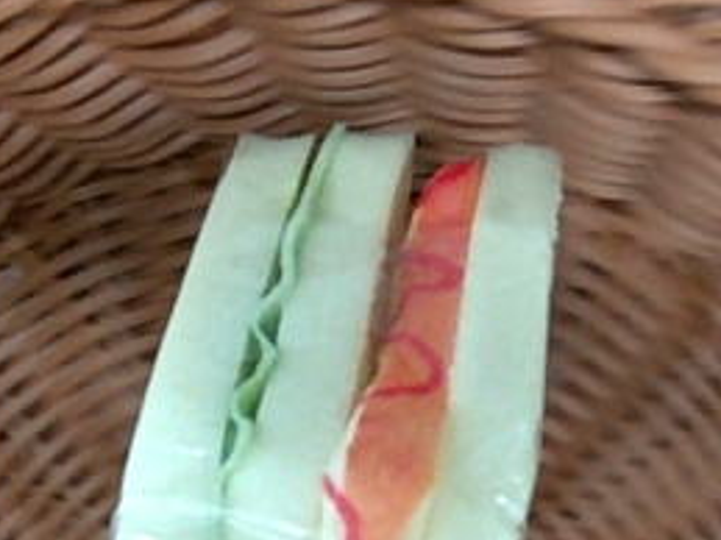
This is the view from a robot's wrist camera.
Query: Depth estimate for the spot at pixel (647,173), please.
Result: Close to 17.3 cm.
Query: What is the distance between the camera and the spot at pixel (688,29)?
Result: I'd say 14.3 cm.
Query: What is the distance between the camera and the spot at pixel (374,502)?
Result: Somewhere near 13.1 cm.
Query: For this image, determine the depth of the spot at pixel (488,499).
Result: The depth is 13.1 cm.
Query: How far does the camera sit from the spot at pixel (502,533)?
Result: 12.9 cm or so.
